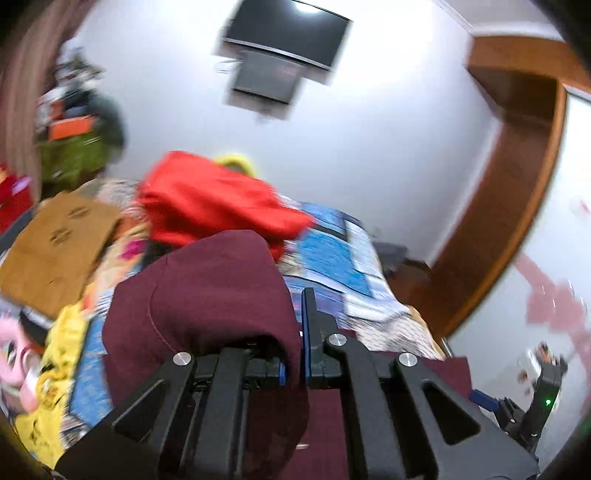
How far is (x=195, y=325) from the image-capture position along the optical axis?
82 millimetres

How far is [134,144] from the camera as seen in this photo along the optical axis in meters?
1.21

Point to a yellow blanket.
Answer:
(58, 369)

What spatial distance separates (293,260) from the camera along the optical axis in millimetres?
607

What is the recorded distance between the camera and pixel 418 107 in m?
1.33

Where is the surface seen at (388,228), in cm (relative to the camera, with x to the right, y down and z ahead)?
(82.5, -8.1, 190.7)

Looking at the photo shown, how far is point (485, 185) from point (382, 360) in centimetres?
239.7

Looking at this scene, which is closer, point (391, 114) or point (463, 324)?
point (463, 324)

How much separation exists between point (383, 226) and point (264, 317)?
6.460 feet

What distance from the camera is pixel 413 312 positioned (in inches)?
23.66

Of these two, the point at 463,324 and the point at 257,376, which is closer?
the point at 257,376

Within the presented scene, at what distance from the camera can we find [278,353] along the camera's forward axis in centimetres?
7.6

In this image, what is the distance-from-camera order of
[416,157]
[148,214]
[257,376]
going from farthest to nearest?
[416,157]
[148,214]
[257,376]

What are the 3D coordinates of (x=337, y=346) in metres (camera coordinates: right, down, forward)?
(0.014, 0.039, 0.073)

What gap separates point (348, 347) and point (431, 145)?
197.5cm

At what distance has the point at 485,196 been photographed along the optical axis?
1.56 meters

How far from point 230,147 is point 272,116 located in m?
0.34

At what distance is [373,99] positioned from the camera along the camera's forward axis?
1289 millimetres
